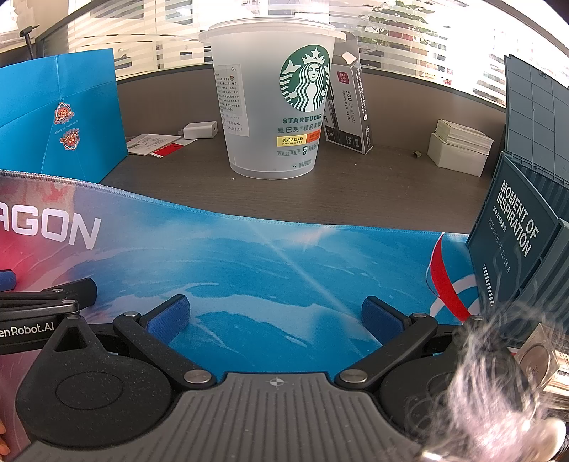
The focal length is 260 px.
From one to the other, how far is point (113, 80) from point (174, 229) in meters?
0.297

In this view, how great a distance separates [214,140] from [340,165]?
0.211 m

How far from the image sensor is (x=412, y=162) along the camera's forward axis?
1.173ft

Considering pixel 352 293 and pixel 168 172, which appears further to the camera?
pixel 168 172

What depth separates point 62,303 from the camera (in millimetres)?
93

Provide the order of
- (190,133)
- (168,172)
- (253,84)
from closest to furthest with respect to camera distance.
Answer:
(253,84)
(168,172)
(190,133)

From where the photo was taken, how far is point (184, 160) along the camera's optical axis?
34.9 centimetres

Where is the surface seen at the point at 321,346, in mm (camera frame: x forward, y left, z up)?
(138, -26, -61)

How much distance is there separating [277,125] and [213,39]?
11.6 cm

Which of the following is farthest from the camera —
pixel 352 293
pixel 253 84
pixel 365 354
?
pixel 253 84

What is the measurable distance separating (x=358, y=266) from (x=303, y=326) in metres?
0.065

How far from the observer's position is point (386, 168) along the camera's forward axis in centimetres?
33.3

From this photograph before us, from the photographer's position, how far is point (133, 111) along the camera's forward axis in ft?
1.476

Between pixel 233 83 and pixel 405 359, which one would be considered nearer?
pixel 405 359

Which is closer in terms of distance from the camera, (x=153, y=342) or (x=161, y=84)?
(x=153, y=342)

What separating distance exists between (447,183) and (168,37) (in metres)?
1.021

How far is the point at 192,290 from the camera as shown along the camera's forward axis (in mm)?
169

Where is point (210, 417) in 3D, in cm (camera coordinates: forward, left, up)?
(4.3, 1.2, -3.6)

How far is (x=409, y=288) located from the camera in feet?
0.552

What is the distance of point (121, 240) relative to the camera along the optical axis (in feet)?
0.651

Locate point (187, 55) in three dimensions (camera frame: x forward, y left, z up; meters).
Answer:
(0.879, 0.359, 0.751)

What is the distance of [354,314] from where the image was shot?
0.505 ft

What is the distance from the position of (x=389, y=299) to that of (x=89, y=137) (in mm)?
383
